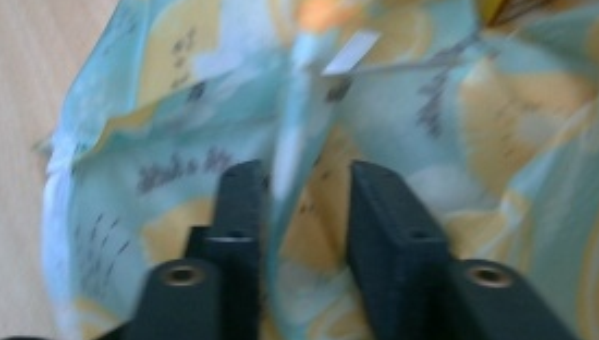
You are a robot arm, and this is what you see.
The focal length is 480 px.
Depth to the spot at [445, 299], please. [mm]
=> Approximately 70 mm.
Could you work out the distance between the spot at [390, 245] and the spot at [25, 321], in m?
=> Approximately 0.101 m.
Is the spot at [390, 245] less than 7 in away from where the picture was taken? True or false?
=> True.
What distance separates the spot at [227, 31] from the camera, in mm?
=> Approximately 113 mm.
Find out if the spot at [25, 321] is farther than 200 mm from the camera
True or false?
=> False.
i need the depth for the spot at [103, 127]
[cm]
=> Approximately 10.9 cm.
